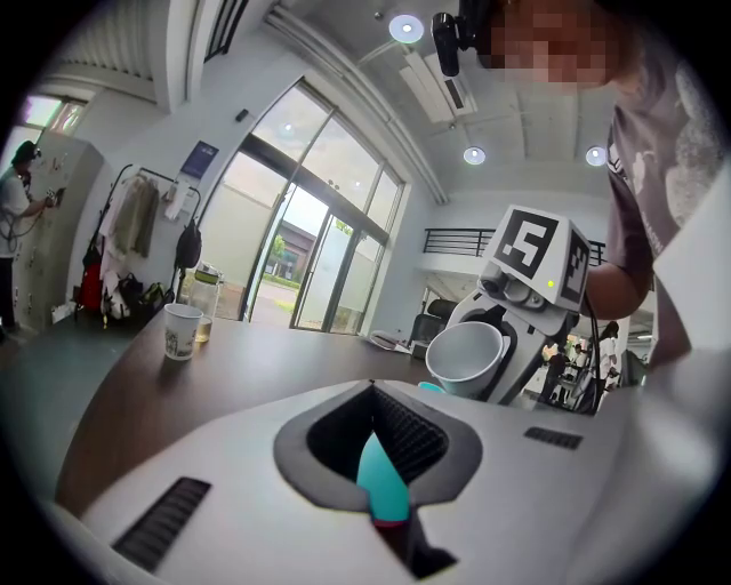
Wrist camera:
Camera distance of point (290,168)? A rough figure will do. 222cm.
For this image, determine the depth of point (503,202). A rough figure will do. 353cm.
Can you tell me whether point (455,230) or point (356,272) is closer to the camera? Point (356,272).
How far off is point (369,235) from whoever took this picture? A rough figure will do. 371cm.
Quick one: depth of point (391,296)? A rough figure will do. 416cm.
what is distance of point (352,314) to the camera
A rough figure will do. 377cm.
